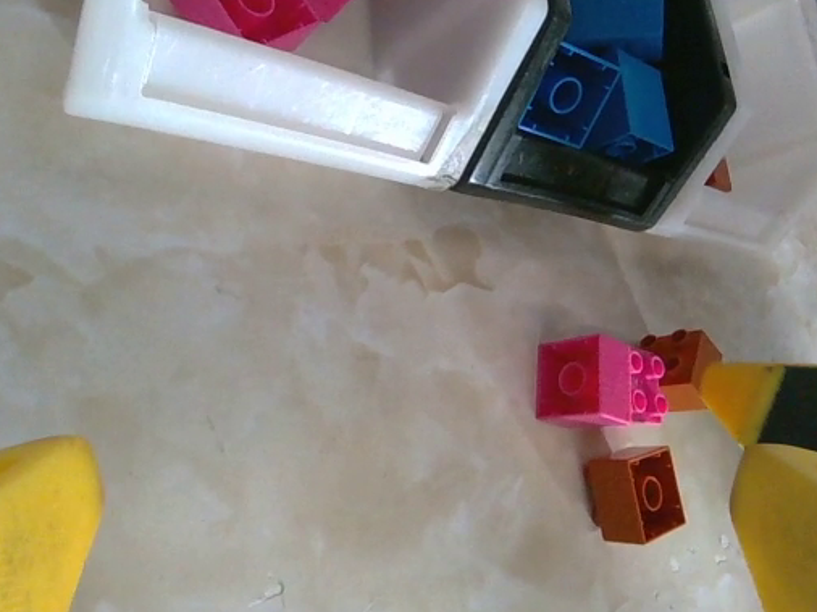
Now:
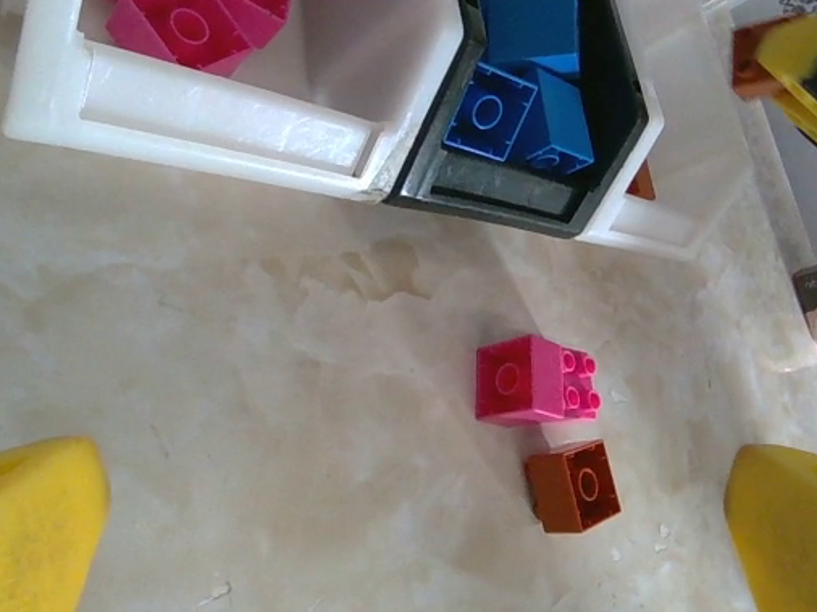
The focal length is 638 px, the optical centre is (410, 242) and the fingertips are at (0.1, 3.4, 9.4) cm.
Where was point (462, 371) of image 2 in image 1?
[524, 369]
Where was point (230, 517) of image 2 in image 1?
[284, 515]
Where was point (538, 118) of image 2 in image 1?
[618, 103]
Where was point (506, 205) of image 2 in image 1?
[577, 195]
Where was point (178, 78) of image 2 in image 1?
[243, 54]
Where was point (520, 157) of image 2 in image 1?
[597, 144]
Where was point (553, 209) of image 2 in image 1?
[626, 200]
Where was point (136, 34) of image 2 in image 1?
[200, 5]
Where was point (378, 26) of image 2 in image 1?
out of view
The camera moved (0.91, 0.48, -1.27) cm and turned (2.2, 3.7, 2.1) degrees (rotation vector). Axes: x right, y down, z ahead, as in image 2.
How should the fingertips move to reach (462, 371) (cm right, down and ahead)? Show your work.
In image 1: (524, 369)
Lens distortion: small
Without the rotation = (524, 369) rotated by (-2.2, -3.7, -2.1) degrees = (488, 390)
Parallax in x = 488 - 462 = 26 px
Pixels from centre = 488 - 410 = 78 px
Depth = (focal length * move right - pixels from centre * move ahead) / parallax = (638 * 0.91 - 78 * (-1.27)) / 26 = (580.58 - (-99.06)) / 26 = 679.64 / 26 = 26.1 cm
Right of the camera = (x - centre x) * depth / focal length = (462 - 410) * 26.1 / 638 = 2.1 cm
Down from the camera = (y - centre y) * depth / focal length = (371 - 242) * 26.1 / 638 = 5.3 cm
Offset = (right, down, depth) - fingertips = (2.1, 5.3, 26.1) - (0.1, 3.4, 9.4) = (2.0, 1.9, 16.7) cm
Between the fingers? no
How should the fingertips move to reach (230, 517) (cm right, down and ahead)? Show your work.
In image 1: (284, 515)
Lens distortion: small
Without the rotation = (284, 515) rotated by (-2.2, -3.7, -2.1) degrees = (249, 554)
Parallax in y = 554 - 517 = 37 px
Pixels from centre = 554 - 242 = 312 px
Depth = (focal length * move down - pixels from centre * move ahead) / parallax = (638 * 0.48 - 312 * (-1.27)) / 37 = (306.24 - (-396.24)) / 37 = 702.48 / 37 = 19.0 cm
Right of the camera = (x - centre x) * depth / focal length = (230 - 410) * 19.0 / 638 = -5.4 cm
Down from the camera = (y - centre y) * depth / focal length = (517 - 242) * 19.0 / 638 = 8.2 cm
Offset = (right, down, depth) - fingertips = (-5.4, 8.2, 19.0) - (0.1, 3.4, 9.4) = (-5.5, 4.8, 9.6) cm
Between the fingers? no
